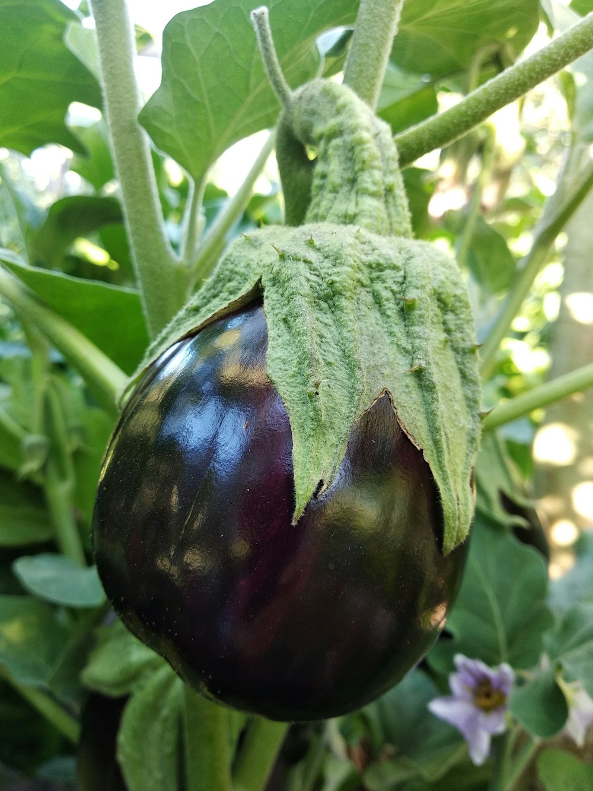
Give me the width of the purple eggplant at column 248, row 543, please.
Around 10.1 centimetres.
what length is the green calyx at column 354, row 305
Around 13.1 centimetres.
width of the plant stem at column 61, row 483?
Around 1.4 centimetres.
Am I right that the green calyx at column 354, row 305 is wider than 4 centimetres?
Yes.
